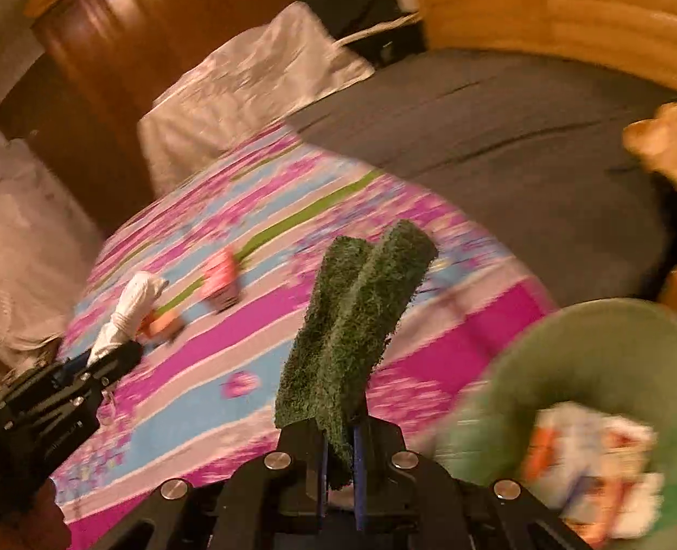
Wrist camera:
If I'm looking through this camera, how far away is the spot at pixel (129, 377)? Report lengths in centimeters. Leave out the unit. 49.4
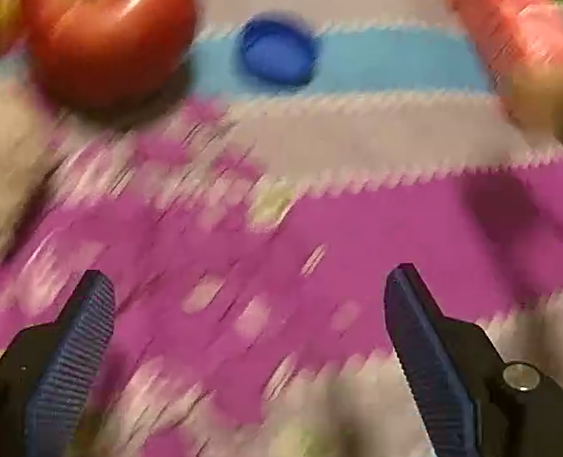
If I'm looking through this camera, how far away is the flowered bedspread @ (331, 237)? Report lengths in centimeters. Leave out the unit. 19.9
